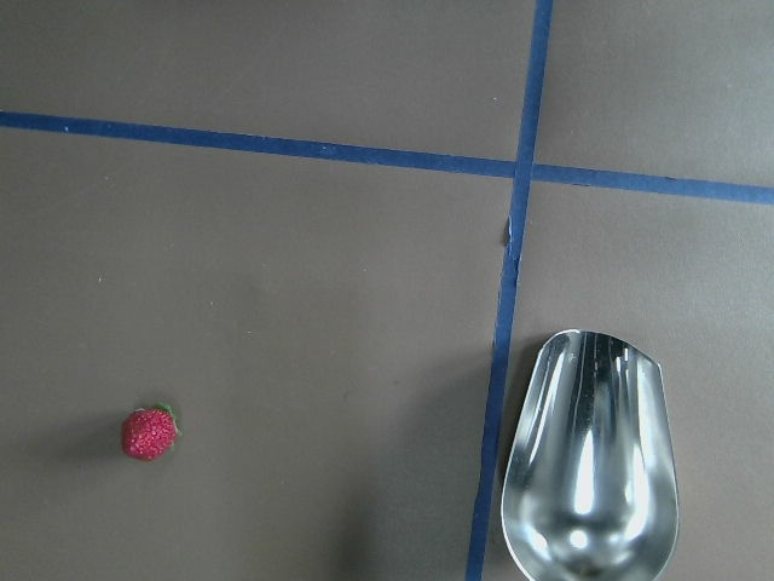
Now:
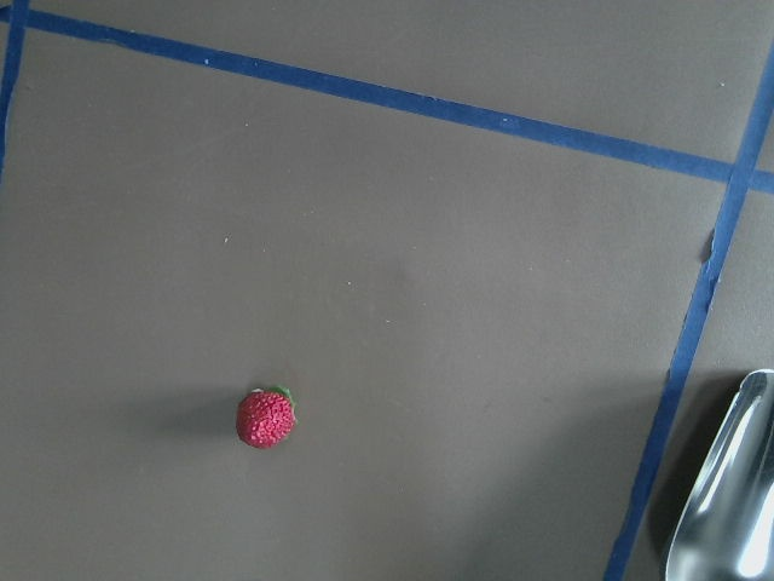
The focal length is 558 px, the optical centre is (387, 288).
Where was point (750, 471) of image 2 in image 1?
[568, 417]
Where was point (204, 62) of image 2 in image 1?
[65, 129]
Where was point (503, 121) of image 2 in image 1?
[323, 149]
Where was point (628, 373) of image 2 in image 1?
[459, 349]
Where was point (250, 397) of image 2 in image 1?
[132, 416]
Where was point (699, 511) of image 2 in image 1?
[530, 460]
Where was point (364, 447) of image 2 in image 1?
[243, 448]
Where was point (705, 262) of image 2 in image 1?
[507, 245]
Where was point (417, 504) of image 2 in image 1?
[297, 493]
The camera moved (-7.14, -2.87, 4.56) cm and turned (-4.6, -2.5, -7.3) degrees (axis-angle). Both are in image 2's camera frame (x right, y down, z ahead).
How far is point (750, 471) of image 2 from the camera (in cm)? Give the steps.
Same point in image 1: (568, 417)
Lens distortion: small
With the camera's turn undone = (568, 417) rotated by (4.6, 2.5, 7.3) degrees = (577, 395)
Shift in x = 577 − 750 = -173 px
Pixels from centre = 577 − 387 = 190 px
Depth = (focal length × move right − pixels from centre × move ahead) ÷ shift = (558 × (-7.14) − 190 × 4.56) ÷ (-173) = (-3984.12 − 866.4) ÷ (-173) = -4850.52 ÷ (-173) = 28.0 cm
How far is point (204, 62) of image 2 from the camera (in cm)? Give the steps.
Same point in image 1: (65, 129)
Lens distortion: small
With the camera's turn undone = (65, 129) rotated by (4.6, 2.5, 7.3) degrees = (113, 45)
Shift in x = 113 − 204 = -91 px
Pixels from centre = 113 − 387 = -274 px
Depth = (focal length × move right − pixels from centre × move ahead) ÷ shift = (558 × (-7.14) − (-274) × 4.56) ÷ (-91) = (-3984.12 − (-1249.44)) ÷ (-91) = -2734.68 ÷ (-91) = 30.1 cm
